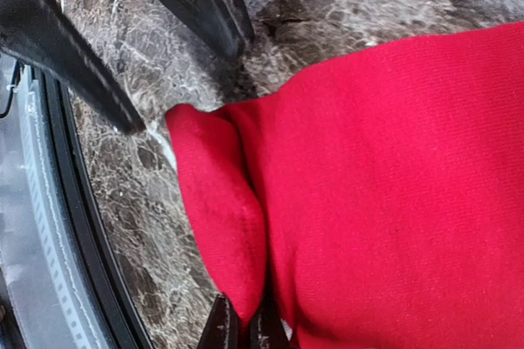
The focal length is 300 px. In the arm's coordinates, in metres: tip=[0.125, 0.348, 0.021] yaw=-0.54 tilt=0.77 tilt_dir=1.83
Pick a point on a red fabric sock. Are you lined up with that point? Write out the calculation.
Red fabric sock: at (370, 180)
Going straight down, the gripper lands at: (253, 302)
Error right in the image ≈ 0.031 m
Error up in the image ≈ 0.037 m
Image right, in the arm's axes = (cos(yaw), sin(yaw)) = (cos(-0.54), sin(-0.54)) = (0.858, -0.514)
Image up, in the arm's axes = (-sin(yaw), cos(yaw)) = (0.514, 0.858)
Move = error right × image right + error up × image up = 0.031 × (0.858, -0.514) + 0.037 × (0.514, 0.858) = (0.046, 0.016) m
New position = tip + move = (0.125, 0.348) + (0.046, 0.016) = (0.171, 0.364) m
Length of the move = √(0.046² + 0.016²) = 0.049 m
Lined up (within 0.02 m)? 0.049 ≥ 0.02, so no
